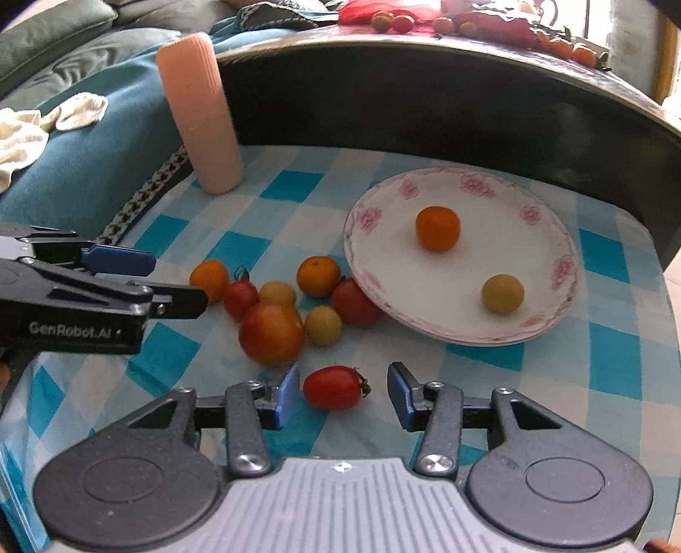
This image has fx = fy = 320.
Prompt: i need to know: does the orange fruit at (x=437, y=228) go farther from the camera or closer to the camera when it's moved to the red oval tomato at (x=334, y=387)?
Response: closer

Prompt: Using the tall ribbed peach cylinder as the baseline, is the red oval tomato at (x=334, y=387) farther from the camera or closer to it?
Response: closer

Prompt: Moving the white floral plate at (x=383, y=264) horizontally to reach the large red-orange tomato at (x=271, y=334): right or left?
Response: left

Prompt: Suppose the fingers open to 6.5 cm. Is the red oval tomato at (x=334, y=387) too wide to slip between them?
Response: no

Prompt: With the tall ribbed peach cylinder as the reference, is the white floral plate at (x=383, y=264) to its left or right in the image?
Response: right

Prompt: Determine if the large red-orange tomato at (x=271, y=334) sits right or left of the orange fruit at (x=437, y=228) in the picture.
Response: left

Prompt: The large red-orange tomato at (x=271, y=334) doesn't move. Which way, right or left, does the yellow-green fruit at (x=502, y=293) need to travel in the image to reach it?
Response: left

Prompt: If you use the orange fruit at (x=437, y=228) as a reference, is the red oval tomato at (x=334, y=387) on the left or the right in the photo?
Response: left

